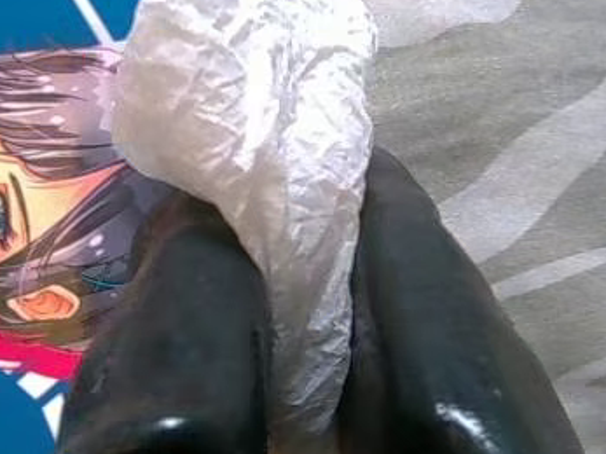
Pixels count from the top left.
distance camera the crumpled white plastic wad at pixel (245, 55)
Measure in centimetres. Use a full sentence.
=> The depth of the crumpled white plastic wad at pixel (245, 55) is 7.1 centimetres.
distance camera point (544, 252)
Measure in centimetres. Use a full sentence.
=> The depth of point (544, 252) is 11.6 centimetres.
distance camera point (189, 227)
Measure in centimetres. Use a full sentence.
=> The depth of point (189, 227) is 6.9 centimetres.
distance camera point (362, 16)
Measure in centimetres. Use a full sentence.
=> The depth of point (362, 16) is 8.8 centimetres.
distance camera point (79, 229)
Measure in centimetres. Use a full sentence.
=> The depth of point (79, 229) is 9.9 centimetres.
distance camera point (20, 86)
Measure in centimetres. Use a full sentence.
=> The depth of point (20, 86) is 10.7 centimetres.
